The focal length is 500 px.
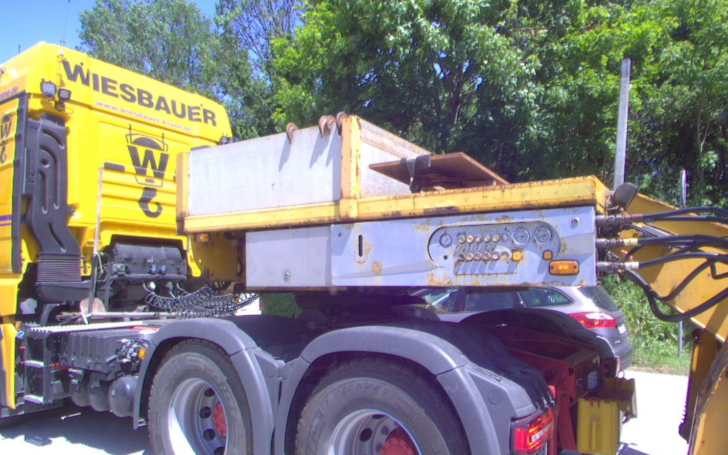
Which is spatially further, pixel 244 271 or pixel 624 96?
pixel 244 271

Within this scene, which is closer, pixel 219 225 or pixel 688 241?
pixel 688 241

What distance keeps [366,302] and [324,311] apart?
294mm

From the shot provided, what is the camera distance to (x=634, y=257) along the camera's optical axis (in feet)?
6.58

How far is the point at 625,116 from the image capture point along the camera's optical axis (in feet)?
7.35

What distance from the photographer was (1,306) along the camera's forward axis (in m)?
4.78

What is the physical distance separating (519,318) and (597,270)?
72.2 inches

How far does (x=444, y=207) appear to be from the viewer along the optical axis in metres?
2.16

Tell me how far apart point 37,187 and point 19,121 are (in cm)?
61

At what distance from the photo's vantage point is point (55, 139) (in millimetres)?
5051

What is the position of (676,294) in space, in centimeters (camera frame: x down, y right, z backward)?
(28, 139, -212)

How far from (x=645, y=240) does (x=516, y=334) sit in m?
1.59

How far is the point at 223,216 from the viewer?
9.67 feet

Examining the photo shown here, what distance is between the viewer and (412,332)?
406 cm

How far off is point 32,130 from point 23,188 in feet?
1.70

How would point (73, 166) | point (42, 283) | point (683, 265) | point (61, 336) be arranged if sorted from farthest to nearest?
point (73, 166)
point (42, 283)
point (61, 336)
point (683, 265)

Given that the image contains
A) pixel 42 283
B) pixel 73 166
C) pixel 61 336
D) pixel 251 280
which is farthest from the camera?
pixel 73 166

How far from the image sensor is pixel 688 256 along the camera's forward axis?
6.80 ft

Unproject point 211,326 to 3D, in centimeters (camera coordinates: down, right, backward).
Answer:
(80, -127, -426)

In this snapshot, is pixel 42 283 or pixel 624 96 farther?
pixel 42 283

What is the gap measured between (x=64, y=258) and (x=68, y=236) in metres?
0.20

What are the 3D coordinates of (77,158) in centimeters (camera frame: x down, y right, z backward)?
(-64, -277, -519)

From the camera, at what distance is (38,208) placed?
15.9 ft
